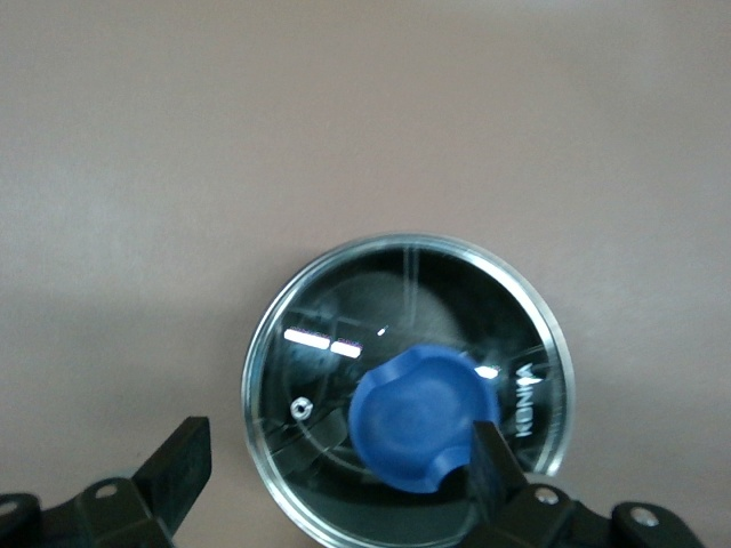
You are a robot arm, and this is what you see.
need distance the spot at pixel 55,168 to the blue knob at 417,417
31.2 centimetres

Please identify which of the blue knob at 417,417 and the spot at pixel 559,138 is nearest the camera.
the blue knob at 417,417

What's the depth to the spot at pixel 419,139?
32.7 centimetres

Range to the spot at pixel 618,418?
31.6 centimetres

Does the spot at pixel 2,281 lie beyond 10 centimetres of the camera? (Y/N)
Y

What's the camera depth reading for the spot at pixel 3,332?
30.7 centimetres

